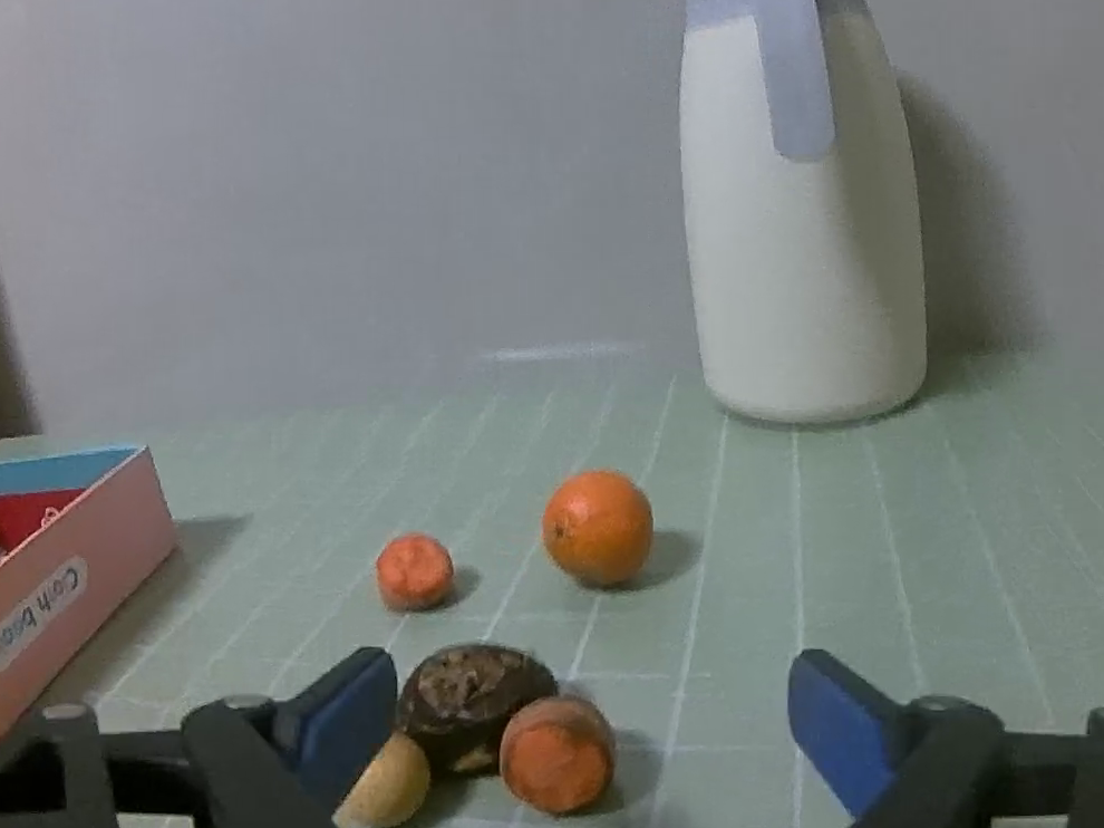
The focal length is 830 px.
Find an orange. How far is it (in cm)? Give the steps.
Pixel: (594, 520)
Endpoints: (597, 470), (597, 586)
Apparent size = 586 - 470 = 116 px
Real size ≈ 4.3 cm
Depth = focal length · real size / apparent size = 830 · 4.3 / 116 = 30.8 cm
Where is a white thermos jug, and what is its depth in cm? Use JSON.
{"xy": [793, 133], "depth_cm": 32.3}
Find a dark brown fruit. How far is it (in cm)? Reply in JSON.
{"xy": [458, 702], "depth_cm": 22.2}
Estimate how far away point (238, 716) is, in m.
0.090
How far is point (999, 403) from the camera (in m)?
0.420
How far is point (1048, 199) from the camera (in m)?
0.461
